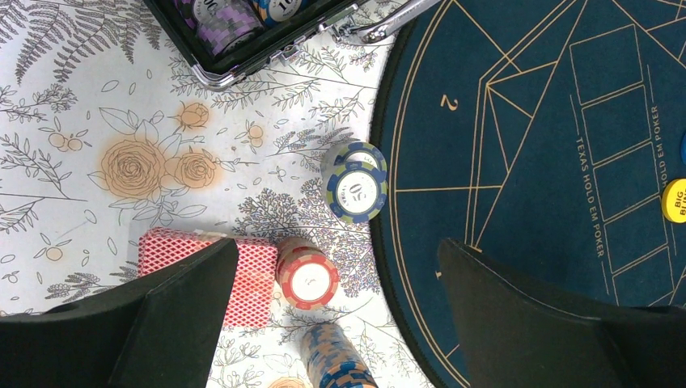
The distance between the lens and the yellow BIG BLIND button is 390 mm.
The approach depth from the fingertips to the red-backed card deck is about 44 mm.
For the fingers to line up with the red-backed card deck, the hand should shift 118 mm to the left.
